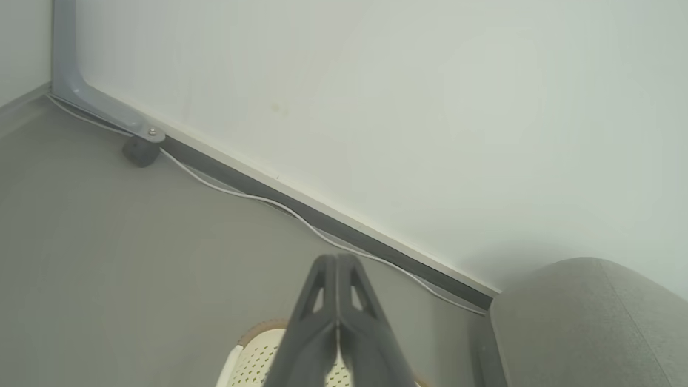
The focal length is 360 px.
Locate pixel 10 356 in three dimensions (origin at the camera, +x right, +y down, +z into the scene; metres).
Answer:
(-0.400, 0.193, 0.395)

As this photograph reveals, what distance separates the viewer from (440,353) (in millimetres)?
728

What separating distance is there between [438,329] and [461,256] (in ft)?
0.592

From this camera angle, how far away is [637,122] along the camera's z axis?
612mm

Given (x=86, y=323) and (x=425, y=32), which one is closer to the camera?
(x=86, y=323)

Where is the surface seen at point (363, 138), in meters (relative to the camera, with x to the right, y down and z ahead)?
(0.038, -0.103, 0.704)

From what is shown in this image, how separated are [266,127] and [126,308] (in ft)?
1.312

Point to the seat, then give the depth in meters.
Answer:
(609, 383), 0.454 meters

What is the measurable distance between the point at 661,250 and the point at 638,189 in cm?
19.5

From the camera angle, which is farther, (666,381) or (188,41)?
(188,41)

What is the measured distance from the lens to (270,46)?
0.630 metres

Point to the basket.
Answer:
(251, 368)

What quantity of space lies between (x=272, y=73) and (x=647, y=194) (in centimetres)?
74.3

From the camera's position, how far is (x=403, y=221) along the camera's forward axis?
0.806m

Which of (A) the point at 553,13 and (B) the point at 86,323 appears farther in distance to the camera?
(A) the point at 553,13

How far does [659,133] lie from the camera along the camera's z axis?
616mm

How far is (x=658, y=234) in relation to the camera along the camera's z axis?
0.732m

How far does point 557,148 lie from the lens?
65.9 centimetres

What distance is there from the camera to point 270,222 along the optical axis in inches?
30.44
